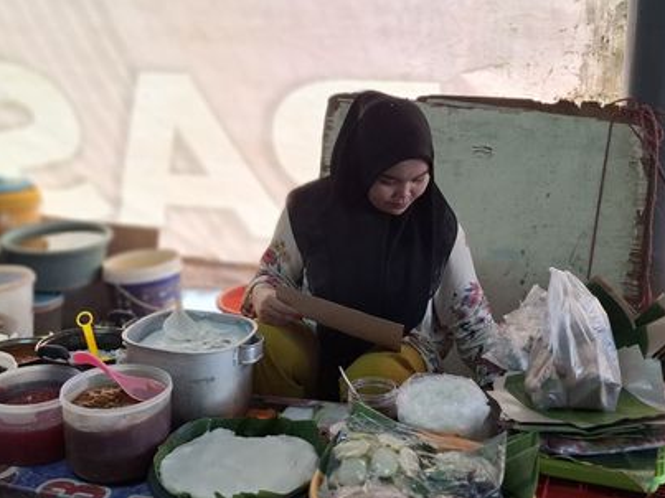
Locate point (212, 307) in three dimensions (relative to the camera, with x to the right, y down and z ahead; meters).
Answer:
(-0.57, 0.28, 3.88)

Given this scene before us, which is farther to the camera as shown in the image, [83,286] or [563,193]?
[83,286]

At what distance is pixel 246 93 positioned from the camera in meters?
3.67

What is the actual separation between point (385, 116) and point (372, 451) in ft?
3.14

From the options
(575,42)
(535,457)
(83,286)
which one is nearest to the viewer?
(535,457)

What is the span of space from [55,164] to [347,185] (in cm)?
246

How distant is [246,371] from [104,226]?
7.82 ft

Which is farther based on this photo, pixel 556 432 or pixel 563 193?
pixel 563 193

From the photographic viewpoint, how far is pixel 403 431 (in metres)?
1.80

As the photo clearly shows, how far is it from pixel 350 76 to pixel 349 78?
1 cm

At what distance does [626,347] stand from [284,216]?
1.10 m

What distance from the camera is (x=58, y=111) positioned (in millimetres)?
4162

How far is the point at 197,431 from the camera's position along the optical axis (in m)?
1.87

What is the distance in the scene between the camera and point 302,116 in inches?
141

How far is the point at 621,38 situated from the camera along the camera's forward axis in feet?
9.07

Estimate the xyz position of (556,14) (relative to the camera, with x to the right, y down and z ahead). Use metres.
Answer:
(0.80, -0.84, 2.85)

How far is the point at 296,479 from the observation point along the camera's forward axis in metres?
1.70

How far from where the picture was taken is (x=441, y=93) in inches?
126

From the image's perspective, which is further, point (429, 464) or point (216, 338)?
point (216, 338)

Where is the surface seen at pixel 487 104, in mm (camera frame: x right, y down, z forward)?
(527, -489, 2710)

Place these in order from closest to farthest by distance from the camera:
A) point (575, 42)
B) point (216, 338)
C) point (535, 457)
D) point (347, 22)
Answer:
point (535, 457) → point (216, 338) → point (575, 42) → point (347, 22)

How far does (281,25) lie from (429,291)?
5.29ft

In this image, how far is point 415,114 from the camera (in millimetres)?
2256
